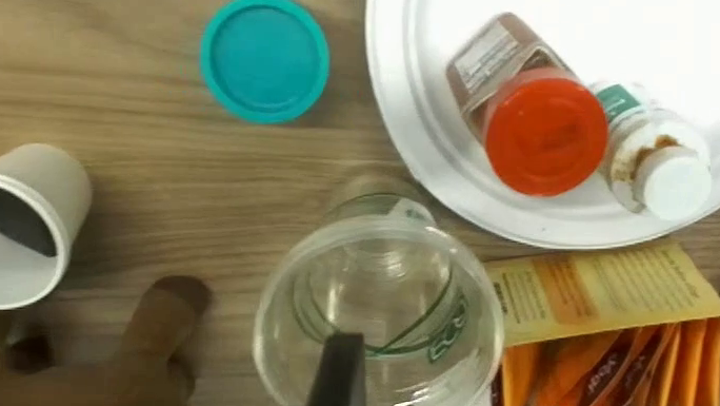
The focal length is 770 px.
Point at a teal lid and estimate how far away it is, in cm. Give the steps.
Pixel: (262, 46)
Edge pixels: (200, 58), (328, 58)
Span in pixels = 328 - 200 = 128 px
Real span ≈ 5.0 cm
Depth = focal length · real span / span in pixels = 770 · 5.0 / 128 = 30.1 cm
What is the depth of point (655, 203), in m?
0.297
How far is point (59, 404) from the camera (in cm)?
30.3
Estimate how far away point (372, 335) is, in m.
0.361
